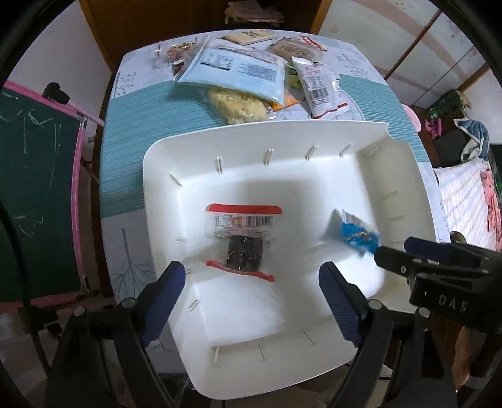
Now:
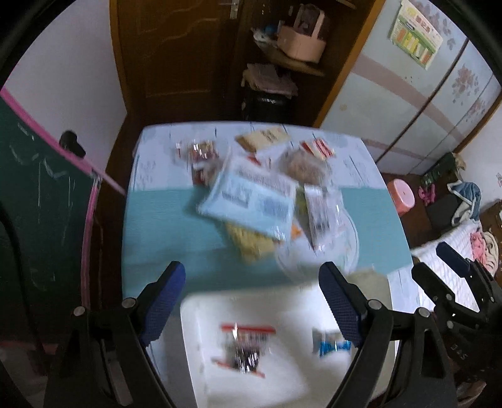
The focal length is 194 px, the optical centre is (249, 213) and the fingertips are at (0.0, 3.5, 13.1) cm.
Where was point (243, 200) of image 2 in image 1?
[224, 65]
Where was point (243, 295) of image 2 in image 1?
[234, 157]
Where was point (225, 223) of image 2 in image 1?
[207, 93]
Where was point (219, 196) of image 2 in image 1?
[197, 65]
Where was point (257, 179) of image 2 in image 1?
[239, 52]
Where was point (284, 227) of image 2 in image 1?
[274, 87]
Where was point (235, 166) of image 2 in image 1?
[214, 44]
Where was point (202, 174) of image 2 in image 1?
[183, 65]
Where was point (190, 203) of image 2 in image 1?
[171, 91]
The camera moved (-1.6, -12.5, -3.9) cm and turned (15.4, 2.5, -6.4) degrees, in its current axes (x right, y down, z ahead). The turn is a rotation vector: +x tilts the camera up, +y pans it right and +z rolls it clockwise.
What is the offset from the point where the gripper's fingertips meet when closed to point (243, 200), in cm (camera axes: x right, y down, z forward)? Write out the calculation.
Same point in image 1: (224, 65)
Lens distortion: too large to triangulate
Depth ~ 29.4 cm
Right of the camera = (x - centre x) * depth / focal length = (243 - 249) * 29.4 / 194 = -0.9 cm
Down from the camera = (y - centre y) * depth / focal length = (200 - 213) * 29.4 / 194 = -2.0 cm
From the fingertips = (right, down, depth) - fingertips = (-0.9, -2.0, 29.4) - (0.0, 3.5, 13.1) = (-0.9, -5.5, 16.3) cm
Would the fingertips close on that exact spot? no
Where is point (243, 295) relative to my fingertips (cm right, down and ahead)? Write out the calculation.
Same point in image 1: (234, 157)
Lens distortion: too large to triangulate
Depth ~ 27.6 cm
Right of the camera ~ -0.9 cm
Down from the camera ~ 12.5 cm
From the fingertips = (right, down, depth) - fingertips = (-0.9, 12.5, 27.6) - (0.0, 3.5, 13.1) = (-0.9, 9.0, 14.5) cm
Would the fingertips close on that exact spot? no
